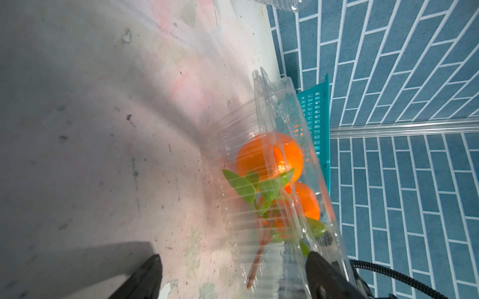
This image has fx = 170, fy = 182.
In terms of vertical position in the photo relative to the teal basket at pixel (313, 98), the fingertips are further down.
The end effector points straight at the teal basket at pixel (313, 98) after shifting 162 millimetres right and 38 millimetres up.
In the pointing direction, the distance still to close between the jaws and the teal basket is 297 millimetres.
